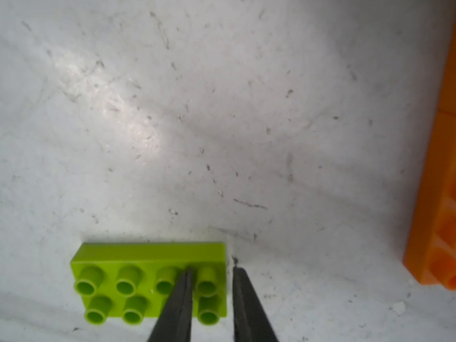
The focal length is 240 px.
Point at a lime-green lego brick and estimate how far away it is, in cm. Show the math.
Location: (107, 267)
Edge pixels: (74, 284), (226, 283)
Span in pixels = √((226 − 74)² + (284 − 283)²) = 152 px
True span ≈ 5.9 cm
Distance from the camera = focal length × true span / span in pixels = 240 × 5.9 / 152 = 9.3 cm
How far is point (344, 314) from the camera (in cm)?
11.3
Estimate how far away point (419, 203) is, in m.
0.088
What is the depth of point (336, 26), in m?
0.070
